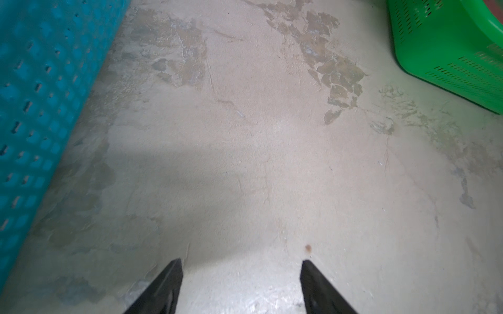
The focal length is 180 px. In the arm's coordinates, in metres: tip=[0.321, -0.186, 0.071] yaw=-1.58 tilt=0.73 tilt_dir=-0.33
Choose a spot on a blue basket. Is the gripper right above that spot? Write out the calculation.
Blue basket: pixel (56, 35)
Spot straight below the gripper: (220, 231)
Gap right in the picture ≈ -0.096 m
Gap up in the picture ≈ 0.102 m
Picture right, in the arm's axes = (cos(yaw), sin(yaw)) = (cos(-1.58), sin(-1.58)) = (-0.009, -1.000)
Picture up, in the arm's axes = (-sin(yaw), cos(yaw)) = (1.000, -0.009)
Move = gap right × picture right + gap up × picture up = -0.096 × (-0.009, -1.000) + 0.102 × (1.000, -0.009) = (0.103, 0.095) m
New position = tip + move = (0.321, -0.186) + (0.103, 0.095) = (0.424, -0.091) m
Length of the move = √(0.103² + 0.095²) = 0.140 m
Lined up (within 0.02 m)? 0.140 ≥ 0.02, so no
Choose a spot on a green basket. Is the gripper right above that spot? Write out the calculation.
Green basket: pixel (448, 34)
Spot straight below the gripper: (220, 231)
Gap right in the picture ≈ 0.274 m
Gap up in the picture ≈ 0.209 m
Picture right, in the arm's axes = (cos(yaw), sin(yaw)) = (cos(-1.58), sin(-1.58)) = (-0.009, -1.000)
Picture up, in the arm's axes = (-sin(yaw), cos(yaw)) = (1.000, -0.009)
Move = gap right × picture right + gap up × picture up = 0.274 × (-0.009, -1.000) + 0.209 × (1.000, -0.009) = (0.207, -0.276) m
New position = tip + move = (0.321, -0.186) + (0.207, -0.276) = (0.528, -0.462) m
Length of the move = √(0.207² + (-0.276)²) = 0.345 m
Lined up (within 0.02 m)? 0.345 ≥ 0.02, so no
